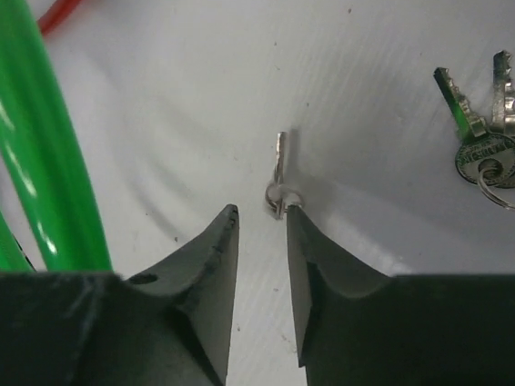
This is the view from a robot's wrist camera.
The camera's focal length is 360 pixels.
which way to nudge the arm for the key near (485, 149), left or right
Right
